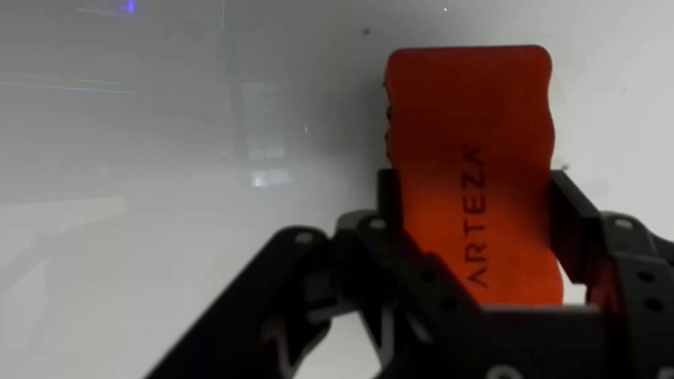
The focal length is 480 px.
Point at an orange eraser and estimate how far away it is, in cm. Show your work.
Position in the image: (473, 98)
Edge pixels: (398, 181), (548, 174)
Size in pixels = √((548 - 398)² + (181 - 174)²) = 150 px
Actual size ≈ 4.8 cm
Depth = focal length · actual size / size in pixels = 480 · 4.8 / 150 = 15.4 cm
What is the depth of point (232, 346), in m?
0.084
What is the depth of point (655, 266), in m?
0.099
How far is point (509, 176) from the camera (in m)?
0.152
